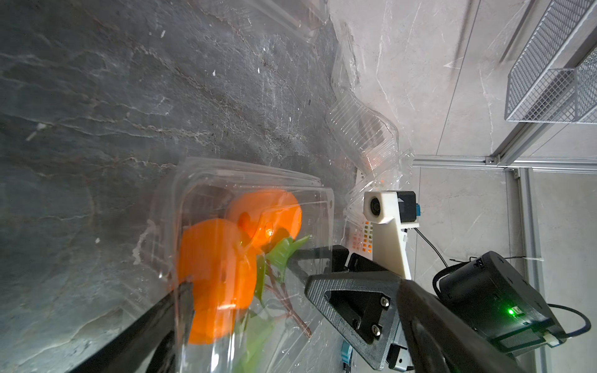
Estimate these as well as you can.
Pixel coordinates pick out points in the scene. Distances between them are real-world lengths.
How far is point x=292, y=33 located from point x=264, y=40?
6.6 centimetres.

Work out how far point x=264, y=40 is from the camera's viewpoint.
21.3 centimetres.

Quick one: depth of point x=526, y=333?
15.8 centimetres.

